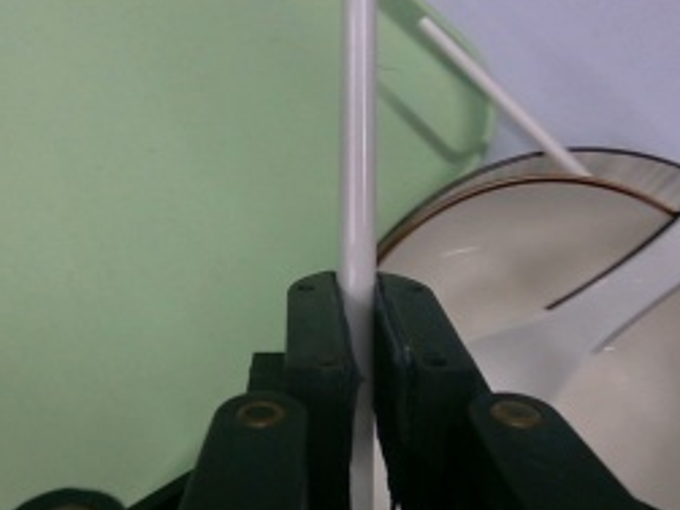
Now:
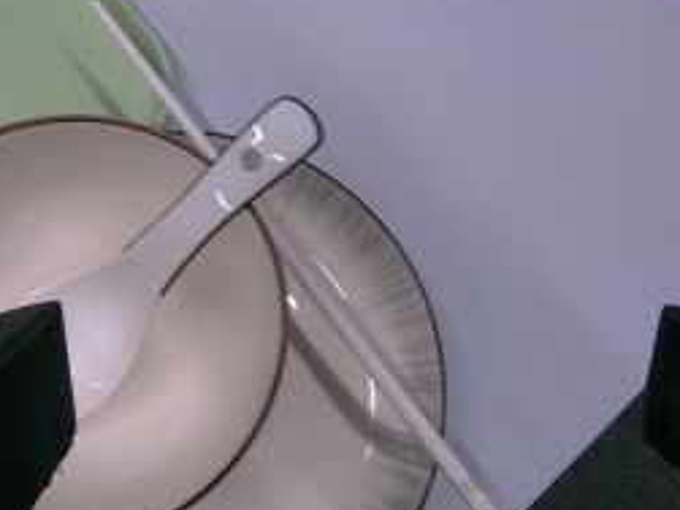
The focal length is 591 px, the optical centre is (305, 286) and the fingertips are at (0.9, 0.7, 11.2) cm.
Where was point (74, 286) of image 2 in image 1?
[480, 349]
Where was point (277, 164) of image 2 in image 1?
out of view
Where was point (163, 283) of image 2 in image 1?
[599, 341]
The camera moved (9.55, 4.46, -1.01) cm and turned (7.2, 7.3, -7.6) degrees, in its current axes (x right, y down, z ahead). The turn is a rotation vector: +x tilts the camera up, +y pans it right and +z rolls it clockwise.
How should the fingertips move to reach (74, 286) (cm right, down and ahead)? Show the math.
Match in image 1: (480, 349)
Lens distortion: small
Without the rotation = (480, 349) rotated by (-7.2, -7.3, 7.6) degrees = (389, 440)
Shift in x = 389 − 74 = 315 px
Pixels from centre = 389 − 305 = 84 px
Depth = (focal length × move right − pixels from centre × move ahead) ÷ shift = (591 × 9.55 − 84 × (-1.01)) ÷ 315 = (5644.05 − (-84.84)) ÷ 315 = 5728.89 ÷ 315 = 18.2 cm
Right of the camera = (x − centre x) × depth ÷ focal length = (74 − 305) × 18.2 ÷ 591 = -7.1 cm
Down from the camera = (y − centre y) × depth ÷ focal length = (286 − 286) × 18.2 ÷ 591 = 0.0 cm
From the fingertips = (right, down, depth) − fingertips = (-7.1, 0.0, 18.2) − (0.9, 0.7, 11.2) = (-8.0, -0.7, 7.0) cm
Would closing now pinch that exact spot? no
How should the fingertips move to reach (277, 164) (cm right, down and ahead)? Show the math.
Match in image 1: out of view, so can't triangulate
Depth by eye ≈ 15.5 cm
Right of the camera = (x − centre x) × depth ÷ focal length = (277 − 305) × 15.5 ÷ 591 = -0.7 cm
Down from the camera = (y − centre y) × depth ÷ focal length = (164 − 286) × 15.5 ÷ 591 = -3.2 cm
From the fingertips = (right, down, depth) − fingertips = (-0.7, -3.2, 15.5) − (0.9, 0.7, 11.2) = (-1.6, -3.9, 4.3) cm
Would closing now pinch that exact spot? no
